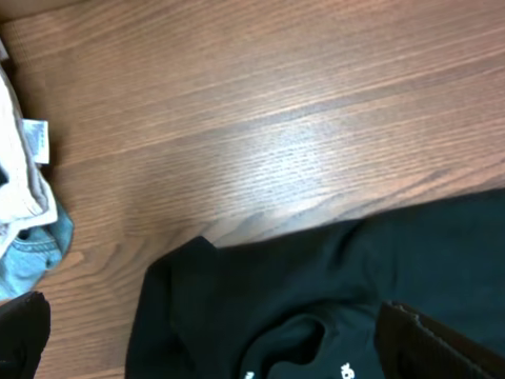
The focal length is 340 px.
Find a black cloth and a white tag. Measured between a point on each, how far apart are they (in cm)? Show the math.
Black cloth: pixel (257, 311), depth: about 33.4 cm
White tag: pixel (35, 125), depth: about 29.4 cm
Difference across the image: about 26.3 cm
Depth difference = 33.4 - 29.4 = 4.0 cm
Distance = sqrt(difference across the image^2 + depth difference^2) = sqrt(26.3^2 + 4.0^2) = 26.6 cm
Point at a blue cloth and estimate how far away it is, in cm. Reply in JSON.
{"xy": [35, 254], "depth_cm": 29.6}
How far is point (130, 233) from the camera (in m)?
0.346
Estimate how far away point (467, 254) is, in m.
0.328
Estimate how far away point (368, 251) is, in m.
0.333
